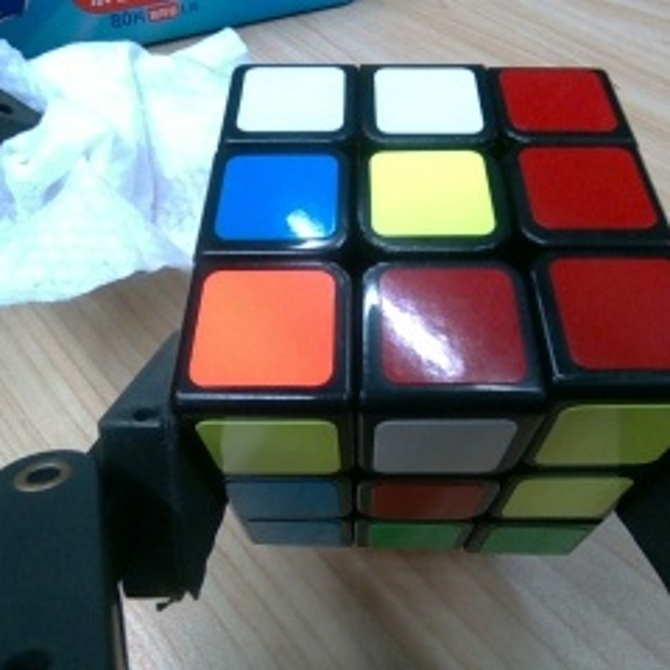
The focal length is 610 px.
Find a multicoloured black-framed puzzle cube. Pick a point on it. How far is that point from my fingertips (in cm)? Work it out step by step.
Where the fingertips would meet: at (399, 381), depth ≈ 11.2 cm
Multicoloured black-framed puzzle cube: at (453, 369), depth ≈ 5.5 cm
Ahead = object depth - fingertip depth = 5.5 - 11.2 = -5.7 cm
Right of the fingertips ≈ 0.0 cm
Down from the fingertips ≈ -0.5 cm
Distance = √(ahead² + right² + down²) = √((-5.7)² + 0.0² + (-0.5)²) = 5.7 cm
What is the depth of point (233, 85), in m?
0.08
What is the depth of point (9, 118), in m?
0.14
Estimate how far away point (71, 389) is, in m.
0.15
